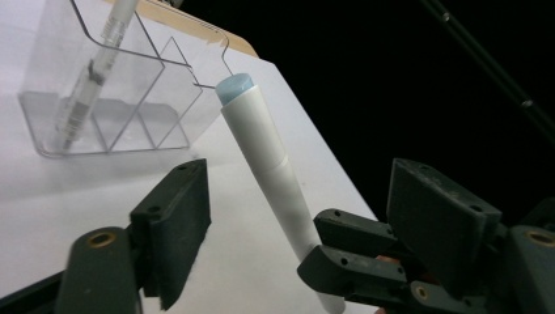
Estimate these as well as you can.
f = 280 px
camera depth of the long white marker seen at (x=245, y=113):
77 millimetres
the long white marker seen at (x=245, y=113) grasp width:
12 millimetres
